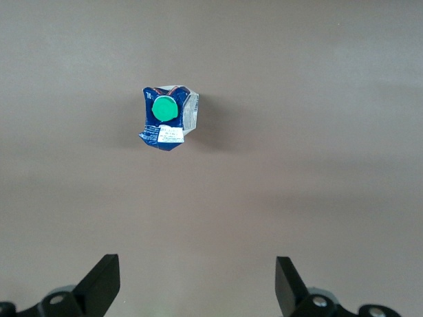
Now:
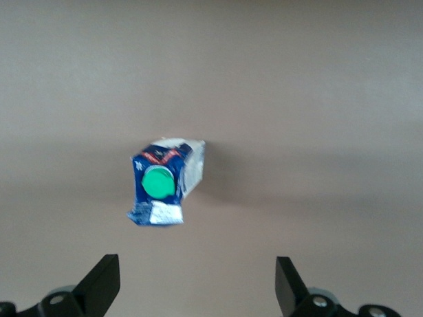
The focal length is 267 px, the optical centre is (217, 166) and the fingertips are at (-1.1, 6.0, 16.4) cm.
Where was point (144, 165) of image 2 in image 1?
[153, 95]
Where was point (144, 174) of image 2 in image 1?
[153, 102]
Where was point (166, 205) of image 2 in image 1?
[171, 128]
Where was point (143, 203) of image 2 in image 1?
[152, 126]
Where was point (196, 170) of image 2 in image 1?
[191, 117]
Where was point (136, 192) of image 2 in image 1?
[146, 117]
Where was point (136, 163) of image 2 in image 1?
[147, 93]
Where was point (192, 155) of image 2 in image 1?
[189, 101]
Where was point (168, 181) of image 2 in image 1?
[173, 106]
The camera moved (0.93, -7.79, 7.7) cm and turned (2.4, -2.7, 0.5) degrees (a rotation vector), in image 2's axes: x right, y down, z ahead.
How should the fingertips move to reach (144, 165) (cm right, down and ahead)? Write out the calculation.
Same point in image 1: (153, 95)
Lens distortion: small
Without the rotation = (153, 95) rotated by (-2.4, 2.7, -0.5) degrees = (166, 108)
Disparity in y = 108 - 165 = -57 px
Pixels from centre = 108 - 166 = -58 px
Depth = (focal length · move down - pixels from centre · move ahead) / disparity = (267 · (-7.79) - (-58) · 7.7) / (-57) = (-2079.93 - (-446.6)) / (-57) = -1633.33 / (-57) = 28.7 cm
Right of the camera = (x - centre x) · depth / focal length = (144 - 217) · 28.7 / 267 = -7.8 cm
Down from the camera = (y - centre y) · depth / focal length = (165 - 166) · 28.7 / 267 = -0.1 cm
Offset = (right, down, depth) - fingertips = (-7.8, -0.1, 28.7) - (-1.1, 6.0, 16.4) = (-6.7, -6.1, 12.3) cm
Between the fingers? no
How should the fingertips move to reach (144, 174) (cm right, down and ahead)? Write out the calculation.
Same point in image 1: (153, 102)
Lens distortion: small
Without the rotation = (153, 102) rotated by (-2.4, 2.7, -0.5) degrees = (166, 115)
Disparity in y = 115 - 174 = -59 px
Pixels from centre = 115 - 166 = -51 px
Depth = (focal length · move down - pixels from centre · move ahead) / disparity = (267 · (-7.79) - (-51) · 7.7) / (-59) = (-2079.93 - (-392.7)) / (-59) = -1687.23 / (-59) = 28.6 cm
Right of the camera = (x - centre x) · depth / focal length = (144 - 217) · 28.6 / 267 = -7.8 cm
Down from the camera = (y - centre y) · depth / focal length = (174 - 166) · 28.6 / 267 = 0.9 cm
Offset = (right, down, depth) - fingertips = (-7.8, 0.9, 28.6) - (-1.1, 6.0, 16.4) = (-6.7, -5.1, 12.2) cm
Between the fingers? no
